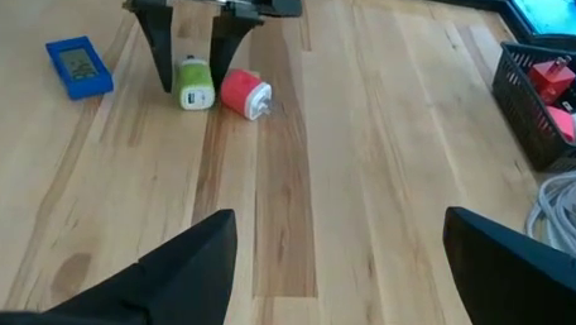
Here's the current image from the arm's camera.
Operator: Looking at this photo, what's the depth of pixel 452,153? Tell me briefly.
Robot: Depth: 38.1 centimeters.
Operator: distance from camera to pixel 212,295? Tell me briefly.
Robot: Looks like 8.6 centimeters.
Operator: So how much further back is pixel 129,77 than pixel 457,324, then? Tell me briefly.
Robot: Just about 9.7 centimeters.
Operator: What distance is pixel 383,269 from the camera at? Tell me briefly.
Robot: 29.1 centimeters from the camera.
